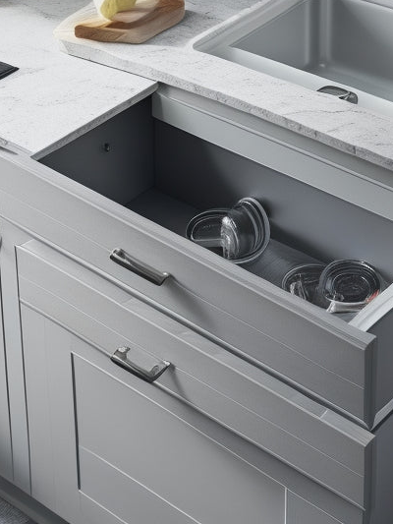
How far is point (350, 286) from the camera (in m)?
1.744
